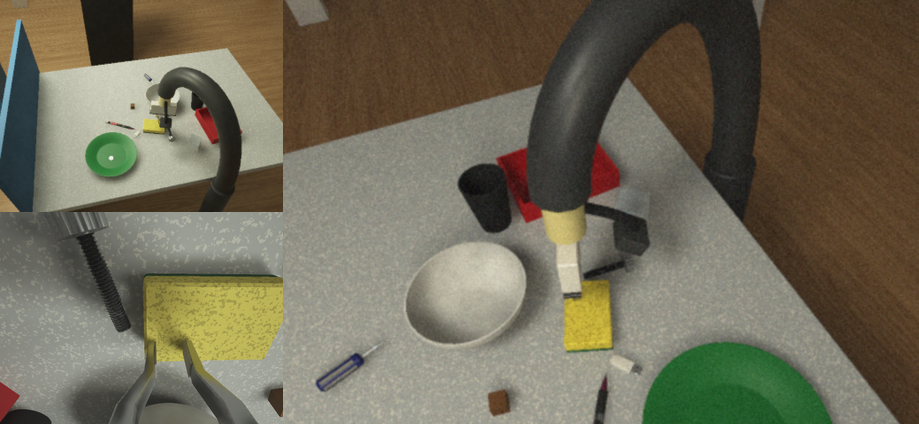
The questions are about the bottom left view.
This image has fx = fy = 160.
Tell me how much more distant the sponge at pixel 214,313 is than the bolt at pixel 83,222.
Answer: Approx. 2.2 centimetres.
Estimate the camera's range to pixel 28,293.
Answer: Approx. 12.5 centimetres.
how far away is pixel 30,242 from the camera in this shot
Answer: Approx. 10.7 centimetres.
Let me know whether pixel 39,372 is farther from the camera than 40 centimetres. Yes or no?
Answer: No.
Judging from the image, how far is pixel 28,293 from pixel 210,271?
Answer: Approx. 13.5 centimetres.
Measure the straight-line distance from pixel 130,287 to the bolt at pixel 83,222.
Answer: Approx. 5.1 centimetres.
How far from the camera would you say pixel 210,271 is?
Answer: Approx. 11.0 centimetres.
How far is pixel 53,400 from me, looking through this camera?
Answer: Approx. 18.9 centimetres.
